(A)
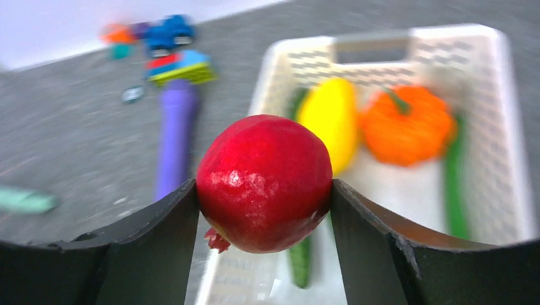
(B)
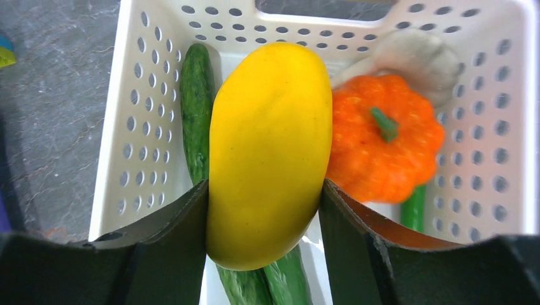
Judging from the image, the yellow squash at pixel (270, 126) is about 0.104 metres long.
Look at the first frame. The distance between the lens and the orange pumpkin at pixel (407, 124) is 0.246 metres.
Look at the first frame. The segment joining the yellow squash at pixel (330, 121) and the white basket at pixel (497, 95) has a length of 0.134 metres.
